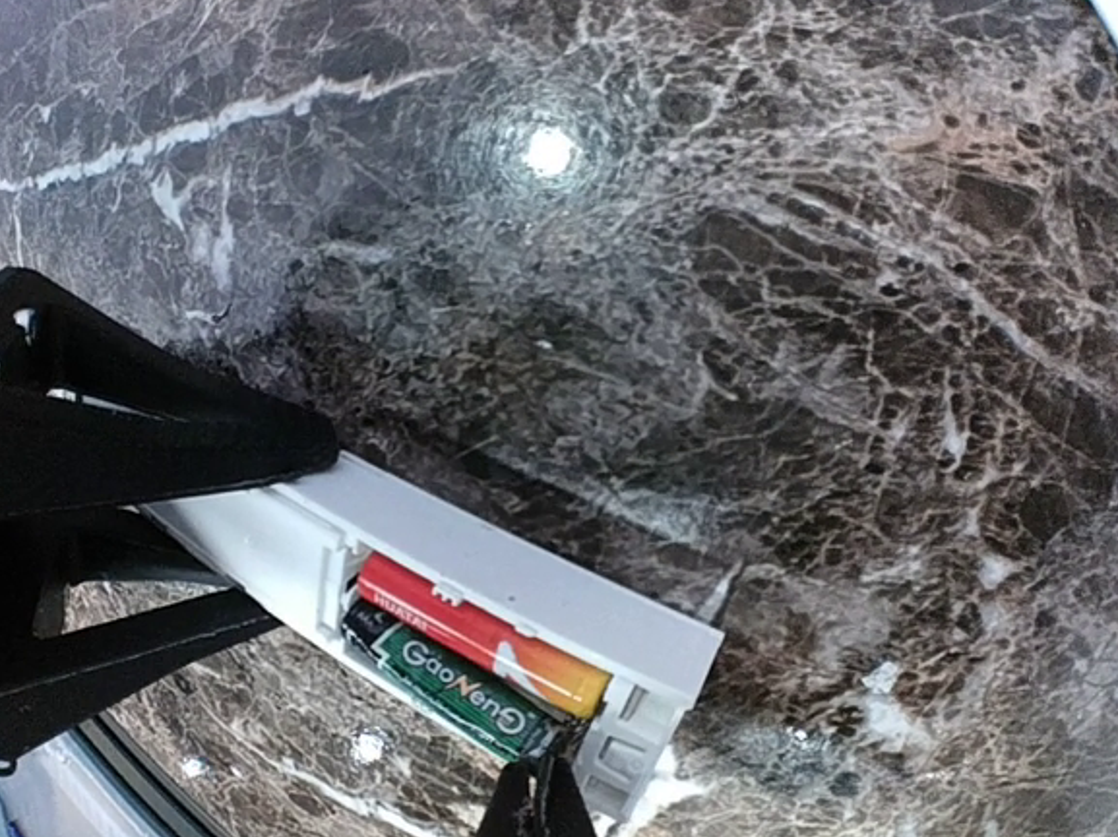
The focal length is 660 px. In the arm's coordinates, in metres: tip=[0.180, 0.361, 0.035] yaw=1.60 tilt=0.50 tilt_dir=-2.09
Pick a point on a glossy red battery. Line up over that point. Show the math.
Glossy red battery: pixel (526, 661)
Where the gripper would land: (591, 708)
Offset right in the picture ≈ -0.002 m
Offset up in the picture ≈ 0.020 m
Picture right, in the arm's axes = (cos(yaw), sin(yaw)) = (cos(1.60), sin(1.60)) = (-0.029, 1.000)
Picture up, in the arm's axes = (-sin(yaw), cos(yaw)) = (-1.000, -0.029)
Move = offset right * picture right + offset up * picture up = -0.002 * (-0.029, 1.000) + 0.020 * (-1.000, -0.029) = (-0.020, -0.003) m
Target = tip + move = (0.180, 0.361) + (-0.020, -0.003) = (0.160, 0.358) m
Distance to move = sqrt((-0.020)^2 + (-0.003)^2) = 0.02022 m
Already lined up (within 0.02 m)? 0.02022 >= 0.02, so no
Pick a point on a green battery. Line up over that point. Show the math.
Green battery: pixel (479, 704)
Where the gripper would land: (591, 708)
Offset right in the picture ≈ -0.011 m
Offset up in the picture ≈ 0.011 m
Picture right, in the arm's axes = (cos(yaw), sin(yaw)) = (cos(1.60), sin(1.60)) = (-0.029, 1.000)
Picture up, in the arm's axes = (-sin(yaw), cos(yaw)) = (-1.000, -0.029)
Move = offset right * picture right + offset up * picture up = -0.011 * (-0.029, 1.000) + 0.011 * (-1.000, -0.029) = (-0.011, -0.011) m
Target = tip + move = (0.180, 0.361) + (-0.011, -0.011) = (0.169, 0.350) m
Distance to move = sqrt((-0.011)^2 + (-0.011)^2) = 0.016 m
Already lined up (within 0.02 m)? 0.016 < 0.02, so yes
